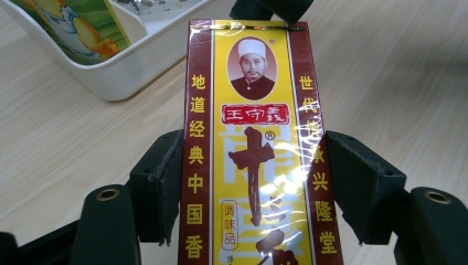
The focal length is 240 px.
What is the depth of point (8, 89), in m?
0.235
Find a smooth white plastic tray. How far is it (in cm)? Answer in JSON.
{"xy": [114, 78], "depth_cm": 19.4}
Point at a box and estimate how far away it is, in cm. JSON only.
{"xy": [258, 216], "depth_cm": 7.6}
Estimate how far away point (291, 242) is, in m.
0.073
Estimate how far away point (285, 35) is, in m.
0.100
